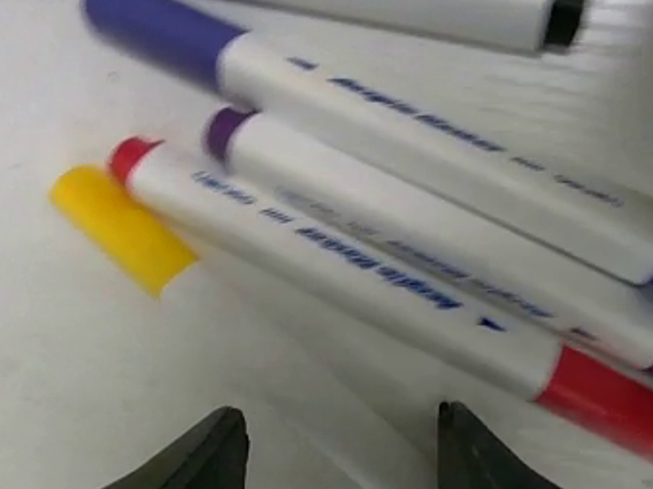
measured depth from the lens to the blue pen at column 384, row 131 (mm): 134
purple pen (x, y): column 519, row 270
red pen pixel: column 405, row 299
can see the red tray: no
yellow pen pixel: column 124, row 233
